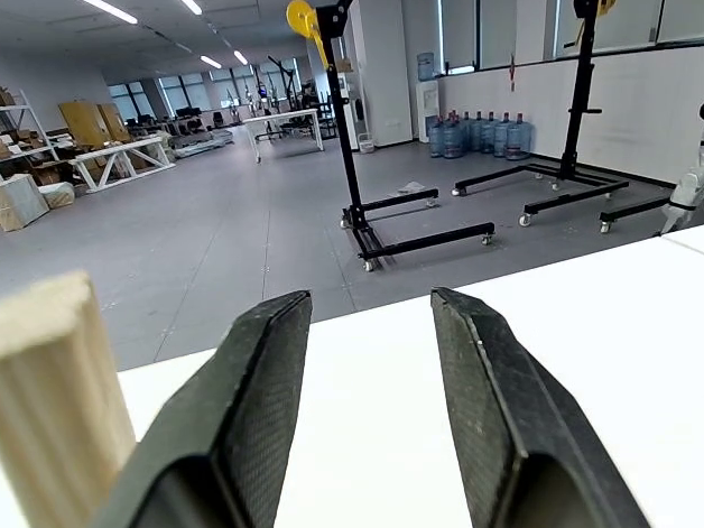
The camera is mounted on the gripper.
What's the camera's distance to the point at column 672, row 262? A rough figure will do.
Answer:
0.43 m.
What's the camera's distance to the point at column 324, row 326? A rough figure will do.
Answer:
0.43 m.
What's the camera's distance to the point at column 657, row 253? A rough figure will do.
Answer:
0.45 m.
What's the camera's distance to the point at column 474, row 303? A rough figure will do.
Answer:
0.08 m.
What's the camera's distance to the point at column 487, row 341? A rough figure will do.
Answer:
0.06 m.
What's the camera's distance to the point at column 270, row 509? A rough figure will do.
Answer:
0.07 m.
